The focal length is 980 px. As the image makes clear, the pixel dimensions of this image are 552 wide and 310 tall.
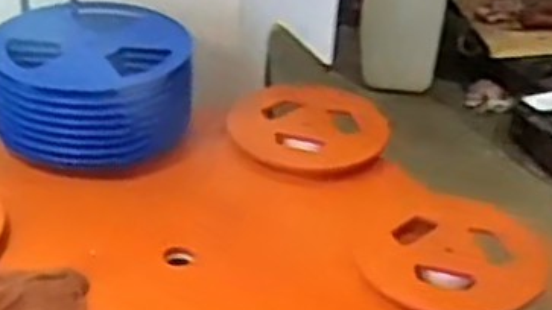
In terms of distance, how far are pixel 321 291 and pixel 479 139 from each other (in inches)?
54.44

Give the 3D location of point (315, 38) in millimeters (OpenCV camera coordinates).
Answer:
(75, -220, 1851)

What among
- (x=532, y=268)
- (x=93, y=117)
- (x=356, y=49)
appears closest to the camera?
(x=532, y=268)

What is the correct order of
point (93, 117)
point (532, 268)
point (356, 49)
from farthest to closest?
1. point (356, 49)
2. point (93, 117)
3. point (532, 268)

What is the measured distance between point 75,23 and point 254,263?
52.6cm

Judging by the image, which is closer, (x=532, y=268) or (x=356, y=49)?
(x=532, y=268)

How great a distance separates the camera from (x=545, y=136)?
8.645ft

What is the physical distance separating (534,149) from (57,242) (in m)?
1.59

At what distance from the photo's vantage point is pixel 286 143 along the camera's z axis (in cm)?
162.7

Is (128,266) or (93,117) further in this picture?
(93,117)

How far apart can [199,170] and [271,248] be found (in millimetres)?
180

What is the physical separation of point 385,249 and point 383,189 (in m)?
0.12

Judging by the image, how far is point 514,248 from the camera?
1439 mm

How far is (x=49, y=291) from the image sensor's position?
4.223ft

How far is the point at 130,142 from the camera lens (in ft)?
5.28

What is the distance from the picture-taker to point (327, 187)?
1.53 m

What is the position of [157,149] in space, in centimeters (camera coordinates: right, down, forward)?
(-19.8, -0.9, 164.0)

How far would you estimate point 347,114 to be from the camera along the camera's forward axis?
1.68 meters

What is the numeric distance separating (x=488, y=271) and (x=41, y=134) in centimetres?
71.9

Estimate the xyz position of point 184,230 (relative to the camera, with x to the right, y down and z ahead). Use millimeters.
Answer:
(-137, 112, 1478)

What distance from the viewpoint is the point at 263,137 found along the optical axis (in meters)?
1.63

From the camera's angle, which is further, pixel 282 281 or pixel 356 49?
pixel 356 49

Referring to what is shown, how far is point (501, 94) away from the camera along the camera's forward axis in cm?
278.9
